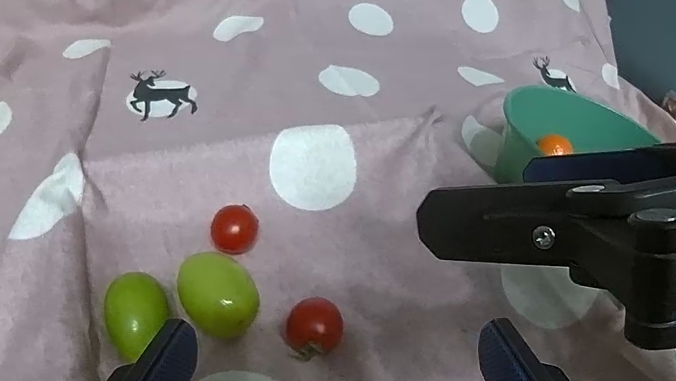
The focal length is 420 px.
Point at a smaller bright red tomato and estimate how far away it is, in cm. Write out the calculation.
Position in the image: (235, 227)
Edge pixels: (210, 229), (257, 229)
Span in the image = 257 − 210 = 47 px
Actual span ≈ 2.8 cm
Distance from the camera = focal length × actual span / span in the image = 420 × 2.8 / 47 = 25.0 cm
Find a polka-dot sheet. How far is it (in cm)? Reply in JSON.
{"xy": [118, 68], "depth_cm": 39.2}
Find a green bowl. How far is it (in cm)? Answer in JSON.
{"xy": [537, 111], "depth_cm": 35.0}
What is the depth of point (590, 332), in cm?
20.7
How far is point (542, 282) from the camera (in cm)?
23.4
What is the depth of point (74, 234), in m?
0.195
